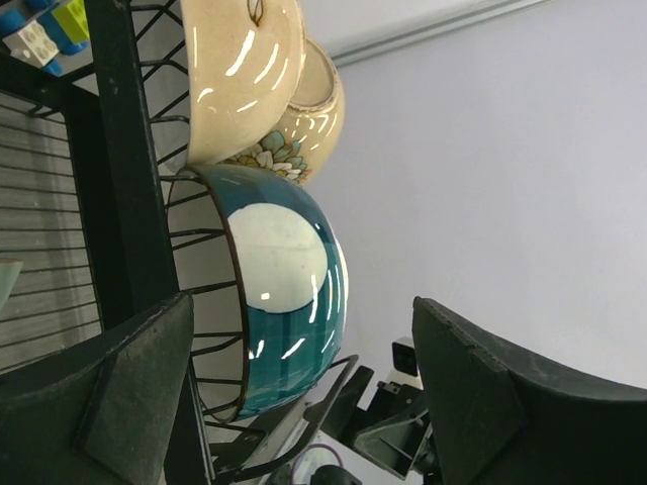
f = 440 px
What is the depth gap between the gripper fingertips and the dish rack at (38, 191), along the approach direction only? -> 21.4 centimetres
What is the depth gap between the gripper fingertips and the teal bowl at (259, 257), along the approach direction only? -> 1.2 centimetres
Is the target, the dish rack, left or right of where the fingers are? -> left
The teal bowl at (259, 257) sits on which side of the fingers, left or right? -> left
